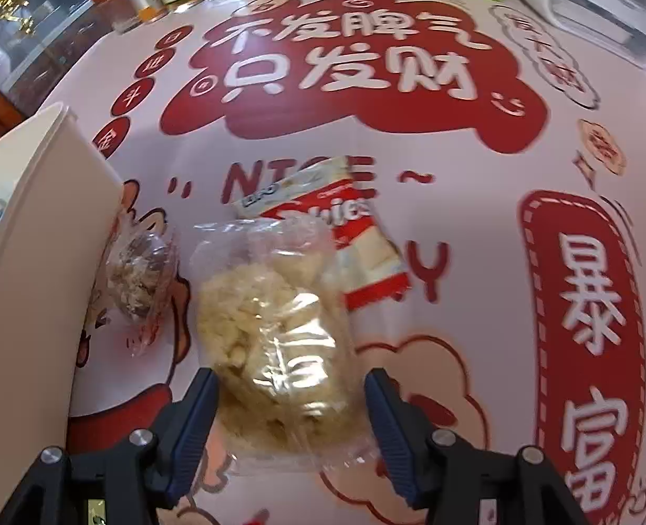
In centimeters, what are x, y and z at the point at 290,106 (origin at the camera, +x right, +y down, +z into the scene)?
(-2.1, -11.2, 21.1)

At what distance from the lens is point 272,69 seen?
0.236 m

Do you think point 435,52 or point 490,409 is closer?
point 490,409

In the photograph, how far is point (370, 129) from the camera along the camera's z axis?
0.631ft

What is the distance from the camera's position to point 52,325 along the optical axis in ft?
0.434

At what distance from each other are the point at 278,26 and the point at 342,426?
35.9 centimetres

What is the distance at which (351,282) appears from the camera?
14.5cm

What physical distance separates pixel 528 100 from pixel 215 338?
0.275 m

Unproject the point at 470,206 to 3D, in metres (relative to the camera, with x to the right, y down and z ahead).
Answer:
(0.082, -0.032, 0.163)

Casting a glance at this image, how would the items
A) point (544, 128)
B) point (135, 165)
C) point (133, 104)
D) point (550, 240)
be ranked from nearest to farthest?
1. point (550, 240)
2. point (544, 128)
3. point (135, 165)
4. point (133, 104)

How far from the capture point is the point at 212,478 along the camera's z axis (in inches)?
4.84

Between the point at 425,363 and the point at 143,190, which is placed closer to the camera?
the point at 425,363

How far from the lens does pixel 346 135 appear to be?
193 mm

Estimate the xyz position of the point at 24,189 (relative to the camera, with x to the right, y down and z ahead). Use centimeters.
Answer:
(-14.8, -4.2, 10.6)

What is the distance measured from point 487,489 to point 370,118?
0.205 metres

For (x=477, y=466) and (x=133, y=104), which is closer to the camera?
(x=477, y=466)

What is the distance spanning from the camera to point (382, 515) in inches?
4.29

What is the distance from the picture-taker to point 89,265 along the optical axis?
16.5cm

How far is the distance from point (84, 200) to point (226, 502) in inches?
7.45

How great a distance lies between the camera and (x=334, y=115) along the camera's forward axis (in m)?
0.202

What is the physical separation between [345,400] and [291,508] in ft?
0.219

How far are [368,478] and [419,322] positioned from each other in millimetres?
75

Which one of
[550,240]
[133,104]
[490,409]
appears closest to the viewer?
[490,409]
